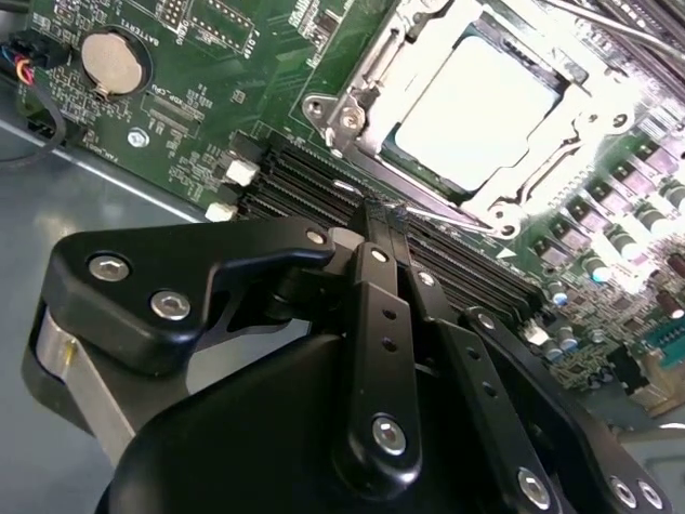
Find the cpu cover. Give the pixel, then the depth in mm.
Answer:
(361, 91), 146 mm

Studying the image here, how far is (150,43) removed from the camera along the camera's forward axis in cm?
14.4

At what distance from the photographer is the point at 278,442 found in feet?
0.20

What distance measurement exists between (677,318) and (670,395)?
0.120ft

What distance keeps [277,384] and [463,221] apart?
0.13m

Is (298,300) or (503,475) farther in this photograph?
(298,300)

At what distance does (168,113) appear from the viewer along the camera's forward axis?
15.8 centimetres

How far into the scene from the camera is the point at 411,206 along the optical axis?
176 mm

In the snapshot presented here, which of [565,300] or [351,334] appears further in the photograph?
[565,300]

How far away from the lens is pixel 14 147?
0.501 feet

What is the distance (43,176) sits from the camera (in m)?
0.15

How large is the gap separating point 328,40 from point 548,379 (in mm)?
121

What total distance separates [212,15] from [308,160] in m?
0.06

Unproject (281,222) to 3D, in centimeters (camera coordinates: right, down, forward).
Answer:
(-1.6, -0.9, 11.2)

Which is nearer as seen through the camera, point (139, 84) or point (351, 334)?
point (351, 334)

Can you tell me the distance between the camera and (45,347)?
7.5 centimetres

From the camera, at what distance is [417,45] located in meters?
0.14

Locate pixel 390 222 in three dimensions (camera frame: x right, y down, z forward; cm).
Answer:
(1.6, -1.2, 14.8)
